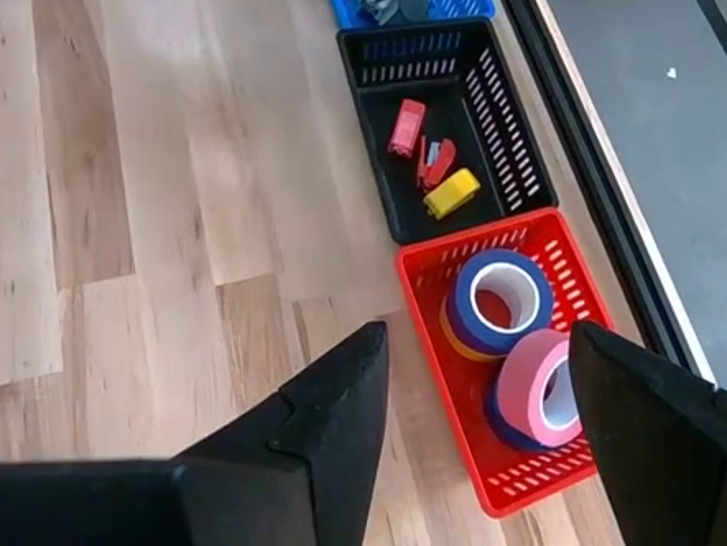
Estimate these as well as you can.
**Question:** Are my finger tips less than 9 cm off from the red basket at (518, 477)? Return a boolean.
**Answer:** false

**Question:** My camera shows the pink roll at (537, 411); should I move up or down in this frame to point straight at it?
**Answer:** down

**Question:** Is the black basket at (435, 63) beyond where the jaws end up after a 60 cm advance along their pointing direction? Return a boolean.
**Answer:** false

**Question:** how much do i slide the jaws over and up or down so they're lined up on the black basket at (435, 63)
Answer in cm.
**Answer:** left: 1.0, up: 4.7

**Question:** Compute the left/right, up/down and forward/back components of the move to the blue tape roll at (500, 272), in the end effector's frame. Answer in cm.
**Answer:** right: 3.1, down: 7.2, forward: 20.6

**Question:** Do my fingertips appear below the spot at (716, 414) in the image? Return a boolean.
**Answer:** false

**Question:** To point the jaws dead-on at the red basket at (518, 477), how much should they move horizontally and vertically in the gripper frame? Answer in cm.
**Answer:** right: 3.9, down: 17.7

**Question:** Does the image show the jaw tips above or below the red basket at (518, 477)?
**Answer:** above

